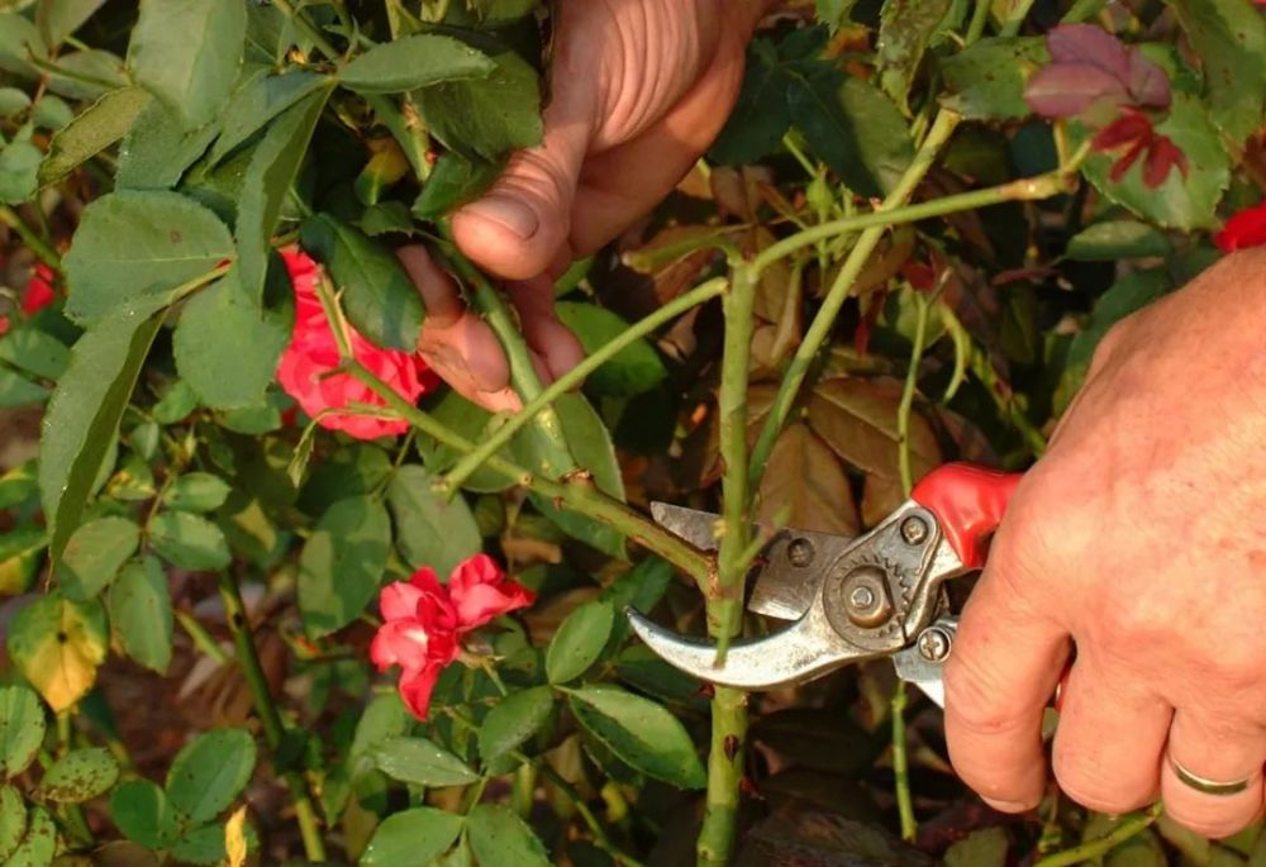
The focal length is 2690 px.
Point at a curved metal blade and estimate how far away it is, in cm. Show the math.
Location: (753, 654)
Opposite edges: (634, 632), (875, 654)
Apparent size = sqrt((875 - 634)^2 + (654 - 632)^2) = 242 px
Actual size: about 5.8 cm
Depth = focal length * actual size / apparent size = 2690 * 5.8 / 242 = 64.5 cm
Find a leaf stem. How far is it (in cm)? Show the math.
Location: (845, 276)
Opposite edges: (748, 476), (946, 109)
Apparent size = sqrt((946 - 748)^2 + (476 - 109)^2) = 417 px
Actual size: about 9.4 cm
Depth = focal length * actual size / apparent size = 2690 * 9.4 / 417 = 60.6 cm
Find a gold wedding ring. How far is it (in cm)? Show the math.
Location: (1208, 782)
Opposite edges: (1170, 766), (1243, 790)
Apparent size = sqrt((1243 - 1170)^2 + (790 - 766)^2) = 77 px
Actual size: about 1.7 cm
Depth = focal length * actual size / apparent size = 2690 * 1.7 / 77 = 59.4 cm
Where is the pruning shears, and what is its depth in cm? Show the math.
Location: (851, 589)
Opposite edges: (665, 657), (1018, 482)
Apparent size = sqrt((1018 - 665)^2 + (657 - 482)^2) = 394 px
Actual size: about 9.4 cm
Depth = focal length * actual size / apparent size = 2690 * 9.4 / 394 = 64.2 cm
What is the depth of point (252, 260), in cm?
53.1
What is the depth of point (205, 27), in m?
0.537
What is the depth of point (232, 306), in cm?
58.8
